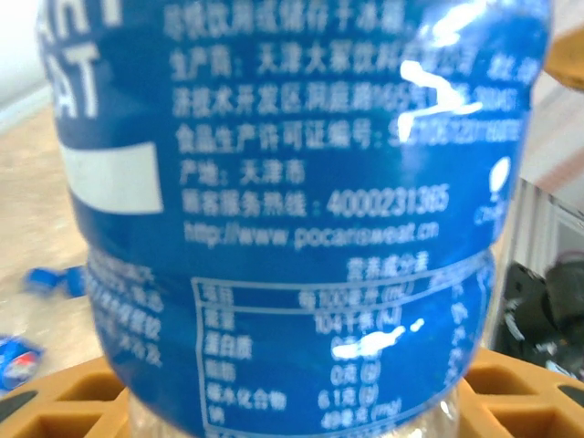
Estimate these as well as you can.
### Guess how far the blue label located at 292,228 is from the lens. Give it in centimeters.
It's roughly 4.6 centimeters from the lens.

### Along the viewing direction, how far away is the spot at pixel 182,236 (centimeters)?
It's 4.8 centimeters away.

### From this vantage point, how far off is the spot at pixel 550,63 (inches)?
I'd estimate 8.9 inches.

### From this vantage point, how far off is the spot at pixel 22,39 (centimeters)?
Roughly 52.1 centimeters from the viewpoint.

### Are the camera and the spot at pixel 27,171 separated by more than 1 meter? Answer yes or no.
no

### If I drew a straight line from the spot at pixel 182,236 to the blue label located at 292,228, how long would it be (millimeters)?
About 15 millimeters, straight-line.

